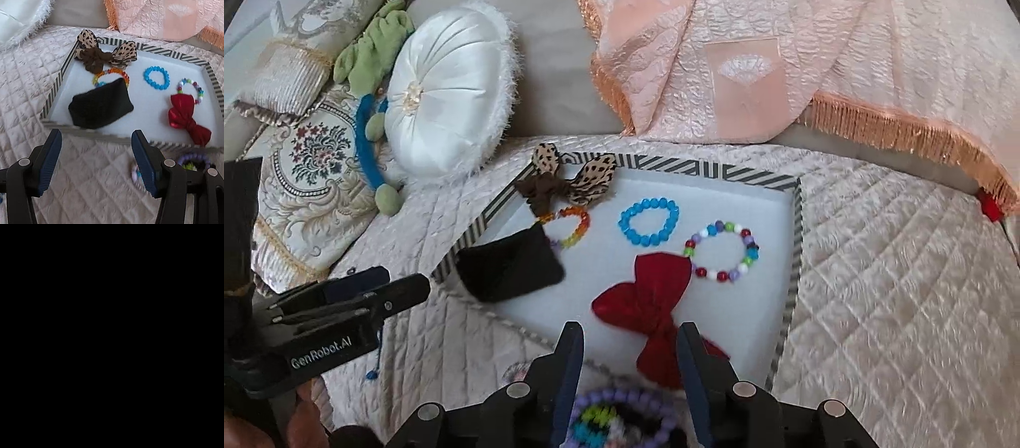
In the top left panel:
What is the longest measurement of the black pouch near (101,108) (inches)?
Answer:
3.8 inches
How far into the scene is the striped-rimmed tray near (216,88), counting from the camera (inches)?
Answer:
10.6 inches
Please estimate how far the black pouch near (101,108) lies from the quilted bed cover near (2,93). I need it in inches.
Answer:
8.2 inches
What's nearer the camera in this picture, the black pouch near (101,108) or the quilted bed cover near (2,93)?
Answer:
the black pouch
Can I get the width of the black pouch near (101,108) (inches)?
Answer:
2.3 inches
